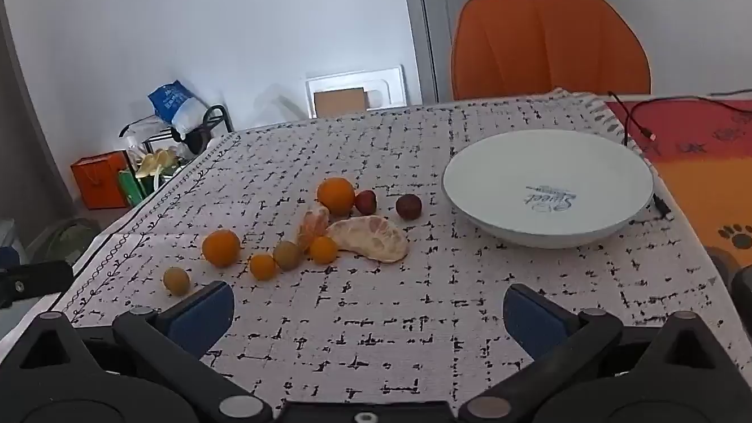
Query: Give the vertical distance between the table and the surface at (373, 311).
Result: ~0.0 centimeters
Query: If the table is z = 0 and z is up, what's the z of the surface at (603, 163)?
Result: ~2.4 centimeters
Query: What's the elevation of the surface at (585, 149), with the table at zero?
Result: ~2.9 centimeters
